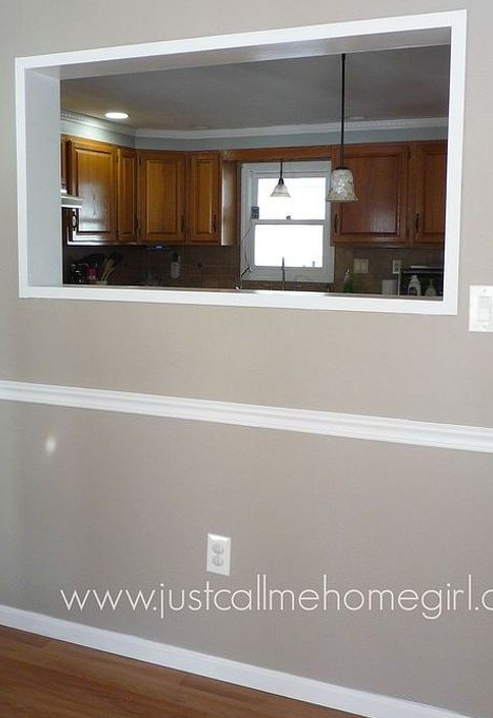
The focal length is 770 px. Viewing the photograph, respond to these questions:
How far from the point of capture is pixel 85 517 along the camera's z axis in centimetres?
278

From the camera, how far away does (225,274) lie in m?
6.28

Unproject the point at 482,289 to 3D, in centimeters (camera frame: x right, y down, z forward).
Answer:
(65, -19, 211)

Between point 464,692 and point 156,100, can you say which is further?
point 156,100

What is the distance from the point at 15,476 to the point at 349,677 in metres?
1.38

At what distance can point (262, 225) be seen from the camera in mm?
6147

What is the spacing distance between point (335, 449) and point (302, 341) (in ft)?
1.13

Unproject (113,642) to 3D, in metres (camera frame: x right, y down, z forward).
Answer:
(-0.46, 0.99, 2.76)

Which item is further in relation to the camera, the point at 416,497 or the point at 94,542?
the point at 94,542

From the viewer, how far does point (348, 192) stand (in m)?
4.19

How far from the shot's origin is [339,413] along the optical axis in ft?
7.66

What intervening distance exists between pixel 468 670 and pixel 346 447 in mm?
716

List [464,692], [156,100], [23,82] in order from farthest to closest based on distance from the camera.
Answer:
[156,100], [23,82], [464,692]

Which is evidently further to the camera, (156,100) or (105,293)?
(156,100)

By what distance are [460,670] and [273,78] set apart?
3062 millimetres

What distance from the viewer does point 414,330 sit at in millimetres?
2214

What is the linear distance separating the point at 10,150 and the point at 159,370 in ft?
3.17

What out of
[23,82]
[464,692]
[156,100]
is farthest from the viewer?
[156,100]

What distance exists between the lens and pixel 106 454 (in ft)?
8.93

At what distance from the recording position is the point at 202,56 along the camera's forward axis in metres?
2.44

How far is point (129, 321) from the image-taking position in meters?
2.63

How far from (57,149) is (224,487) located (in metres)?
1.39

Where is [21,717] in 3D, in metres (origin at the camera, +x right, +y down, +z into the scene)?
(-0.68, 1.08, 2.40)
